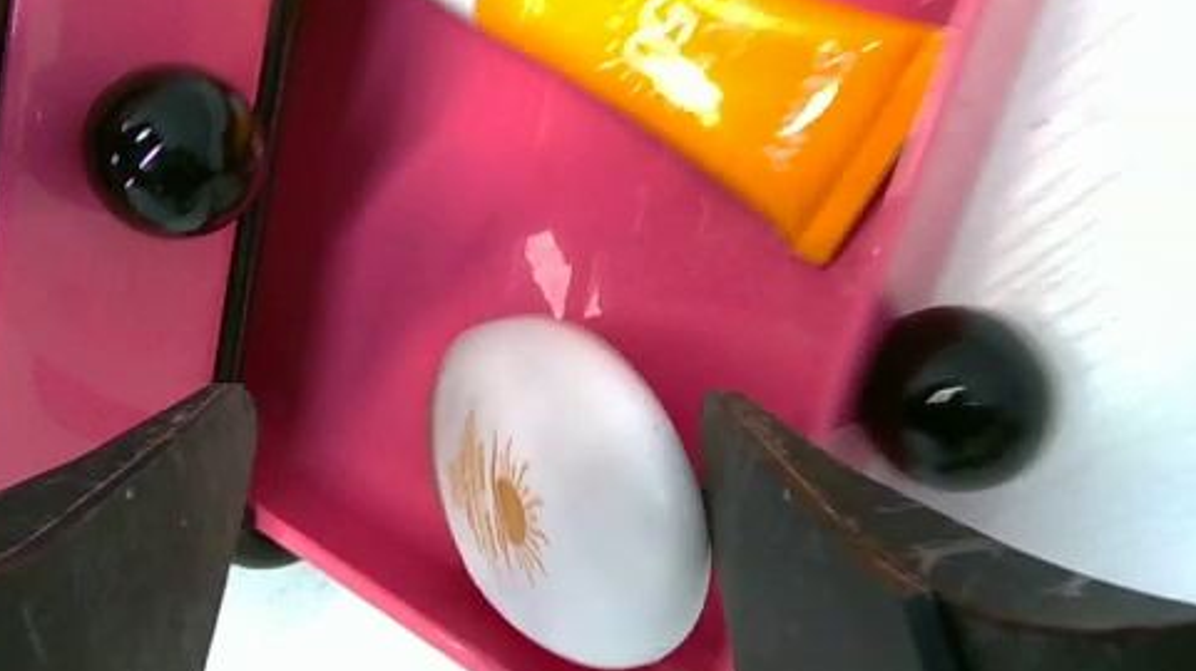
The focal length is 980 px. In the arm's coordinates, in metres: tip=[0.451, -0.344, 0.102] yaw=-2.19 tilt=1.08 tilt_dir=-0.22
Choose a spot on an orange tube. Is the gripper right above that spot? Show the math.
Orange tube: pixel (724, 68)
Where the gripper would land: (525, 406)
Gap right in the image ≈ 0.020 m
Gap up in the image ≈ 0.062 m
Image right, in the arm's axes = (cos(yaw), sin(yaw)) = (cos(-2.19), sin(-2.19)) = (-0.580, -0.814)
Image up, in the arm's axes = (-sin(yaw), cos(yaw)) = (0.814, -0.580)
Move = gap right * image right + gap up * image up = 0.020 * (-0.580, -0.814) + 0.062 * (0.814, -0.580) = (0.039, -0.052) m
Goal = tip + move = (0.451, -0.344) + (0.039, -0.052) = (0.490, -0.396) m
Length of the move = sqrt(0.039^2 + (-0.052)^2) = 0.065 m
Lined up (within 0.02 m)? 0.065 >= 0.02, so no
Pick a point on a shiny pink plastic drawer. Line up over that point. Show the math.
Shiny pink plastic drawer: pixel (451, 167)
Where the gripper would land: (525, 406)
Gap right in the image ≈ -0.059 m
Gap up in the image ≈ 0.056 m
Image right, in the arm's axes = (cos(yaw), sin(yaw)) = (cos(-2.19), sin(-2.19)) = (-0.580, -0.814)
Image up, in the arm's axes = (-sin(yaw), cos(yaw)) = (0.814, -0.580)
Move = gap right * image right + gap up * image up = -0.059 * (-0.580, -0.814) + 0.056 * (0.814, -0.580) = (0.080, 0.016) m
Goal = tip + move = (0.451, -0.344) + (0.080, 0.016) = (0.531, -0.328) m
Length of the move = sqrt(0.080^2 + 0.016^2) = 0.082 m
Lined up before moving (within 0.02 m)? 0.082 >= 0.02, so no
